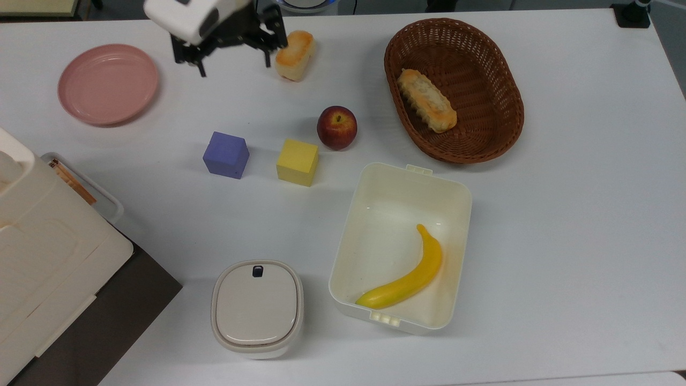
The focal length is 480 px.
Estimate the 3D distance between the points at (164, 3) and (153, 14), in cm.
1.6
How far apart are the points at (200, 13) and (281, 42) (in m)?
0.177
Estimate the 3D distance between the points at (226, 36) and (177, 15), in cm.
9.1
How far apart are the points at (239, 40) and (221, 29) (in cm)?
5.5
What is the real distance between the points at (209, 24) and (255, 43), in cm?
12.8
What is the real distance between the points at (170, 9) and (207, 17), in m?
0.036
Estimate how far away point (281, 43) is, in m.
0.648
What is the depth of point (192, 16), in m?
0.483
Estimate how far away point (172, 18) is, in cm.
48.3
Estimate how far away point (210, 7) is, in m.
0.486
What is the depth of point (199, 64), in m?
0.651
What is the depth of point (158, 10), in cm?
48.4
